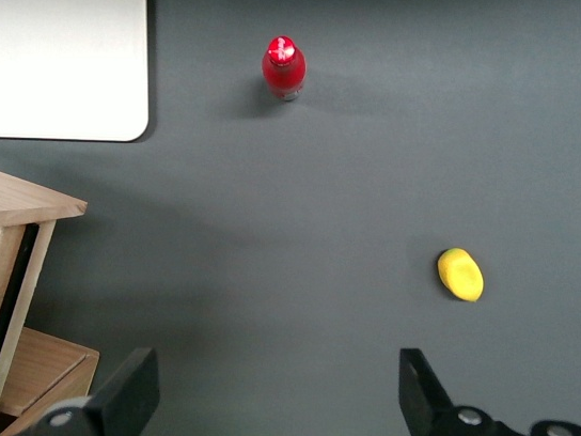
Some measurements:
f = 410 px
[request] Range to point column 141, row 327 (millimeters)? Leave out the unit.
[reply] 645
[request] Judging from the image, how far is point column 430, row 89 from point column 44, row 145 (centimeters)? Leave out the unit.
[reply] 57.2
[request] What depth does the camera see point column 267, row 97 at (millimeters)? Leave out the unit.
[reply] 597
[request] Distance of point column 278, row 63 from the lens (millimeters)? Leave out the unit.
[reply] 443
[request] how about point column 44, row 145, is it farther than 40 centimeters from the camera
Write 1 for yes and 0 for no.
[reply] 1
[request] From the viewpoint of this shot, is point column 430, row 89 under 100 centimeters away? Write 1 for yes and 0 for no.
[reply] 1
